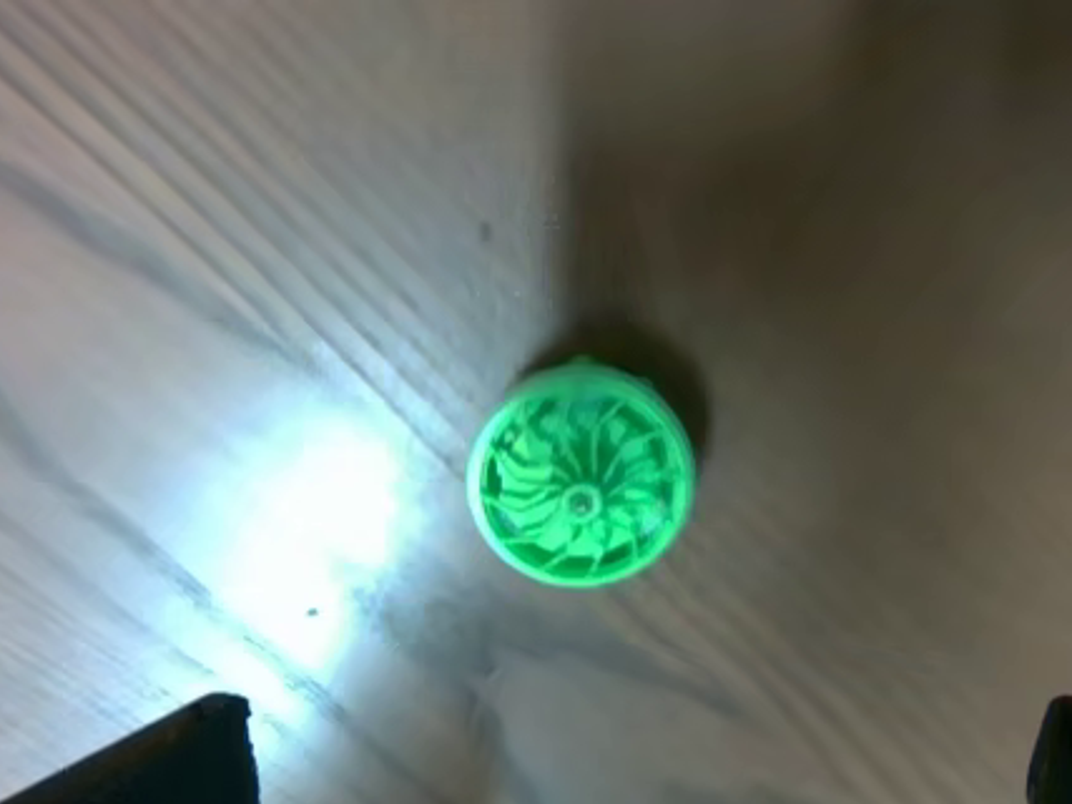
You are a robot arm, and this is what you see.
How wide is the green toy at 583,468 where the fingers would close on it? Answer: 50 millimetres or so.
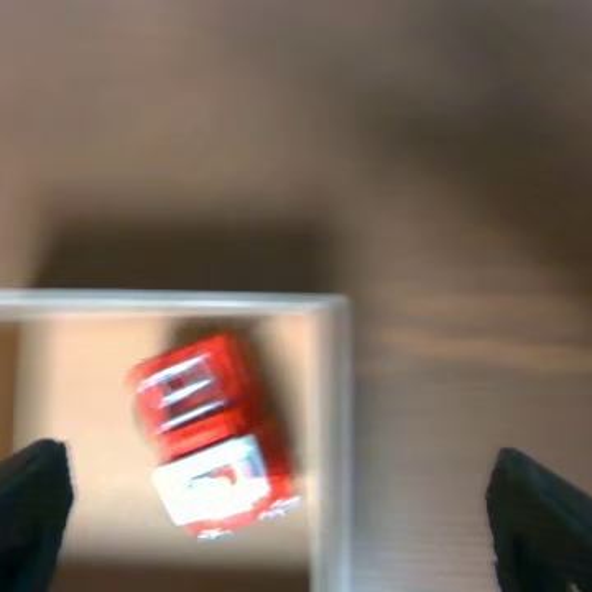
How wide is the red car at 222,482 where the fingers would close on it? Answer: 54 millimetres or so.
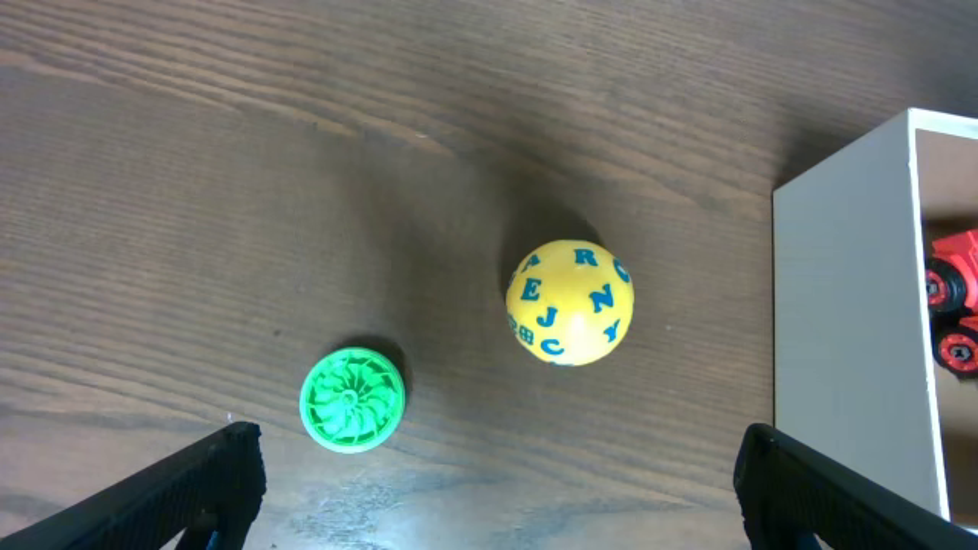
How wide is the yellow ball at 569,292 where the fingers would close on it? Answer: 62 millimetres or so.
